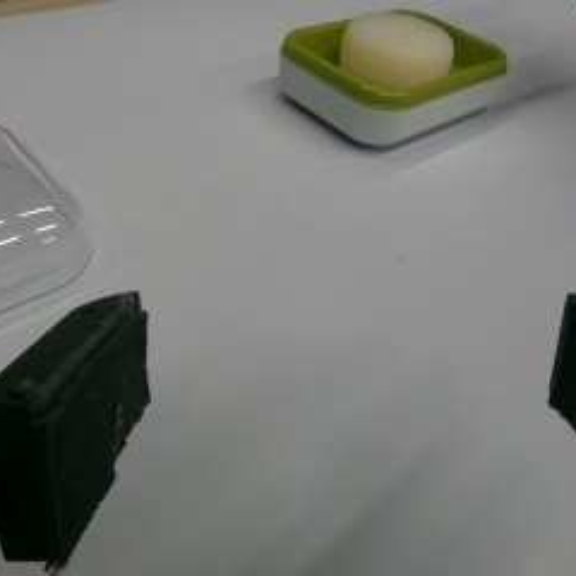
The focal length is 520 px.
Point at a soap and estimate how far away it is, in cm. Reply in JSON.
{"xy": [394, 46], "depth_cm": 29.5}
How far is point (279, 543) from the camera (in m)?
0.152
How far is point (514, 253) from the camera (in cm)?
25.7
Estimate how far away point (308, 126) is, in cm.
31.3
